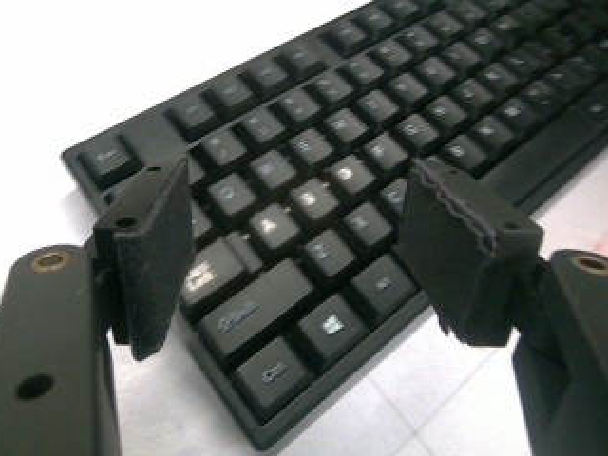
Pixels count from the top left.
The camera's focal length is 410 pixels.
Q: Report the depth value at the spot at (x=544, y=291). Answer in centimeters. Leave out the unit.
A: 7.4
Q: What's the camera's distance to the spot at (x=204, y=44)? Answer in centimeters. Leave out the unit.
A: 20.9
Q: Going by depth from the camera, is the spot at (x=498, y=202) the nearer one relative to the spot at (x=367, y=276)? Yes or no?
A: yes
Q: Next, the distance between the spot at (x=544, y=291) and the spot at (x=69, y=160). Answer in centimeters. Leave out the unit.
A: 15.2
Q: distance from the spot at (x=204, y=44) to the spot at (x=367, y=276)? Answer in centimeters. Leave out the unit.
A: 14.9
